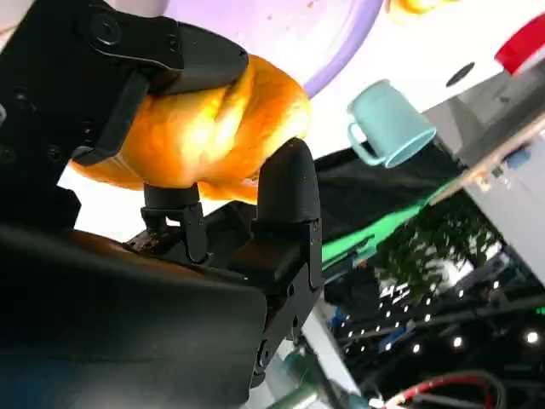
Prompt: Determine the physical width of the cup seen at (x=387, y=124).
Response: Maybe 4.4 inches.

